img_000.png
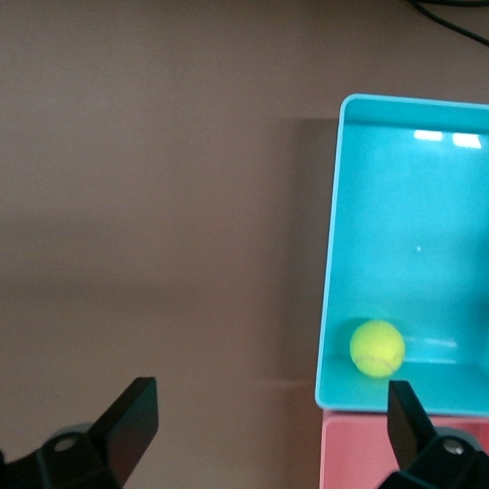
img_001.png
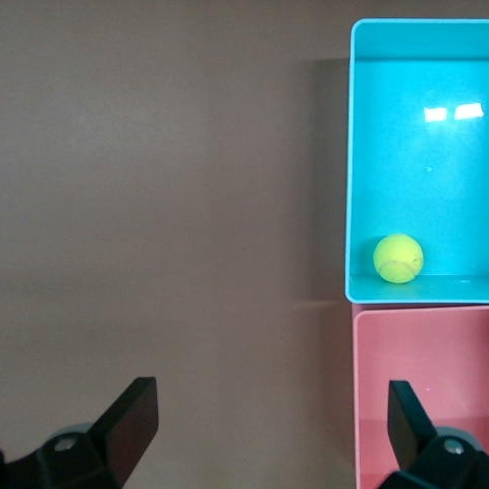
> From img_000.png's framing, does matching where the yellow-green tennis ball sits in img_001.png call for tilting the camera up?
no
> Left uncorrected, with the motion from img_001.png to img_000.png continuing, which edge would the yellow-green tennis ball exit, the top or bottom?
bottom
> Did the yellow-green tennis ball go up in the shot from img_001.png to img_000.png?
no
